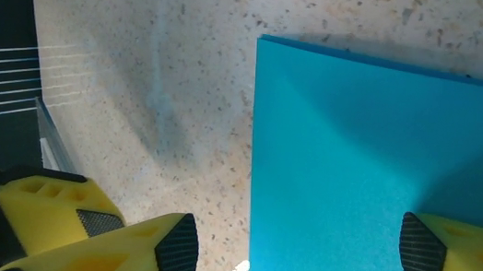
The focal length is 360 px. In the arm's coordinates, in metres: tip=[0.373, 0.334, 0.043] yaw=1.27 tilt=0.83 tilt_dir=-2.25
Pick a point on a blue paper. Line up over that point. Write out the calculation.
Blue paper: at (364, 139)
Where the gripper would land: (358, 198)
Gap right in the picture ≈ 0.002 m
Gap up in the picture ≈ 0.020 m
Picture right, in the arm's axes = (cos(yaw), sin(yaw)) = (cos(1.27), sin(1.27)) = (0.296, 0.955)
Picture up, in the arm's axes = (-sin(yaw), cos(yaw)) = (-0.955, 0.296)
Move = gap right * picture right + gap up * picture up = 0.002 * (0.296, 0.955) + 0.020 * (-0.955, 0.296) = (-0.019, 0.008) m
New position = tip + move = (0.373, 0.334) + (-0.019, 0.008) = (0.354, 0.342) m
Distance to move = sqrt((-0.019)^2 + 0.008^2) = 0.021 m
Lined up before moving (within 0.02 m)? 0.021 >= 0.02, so no
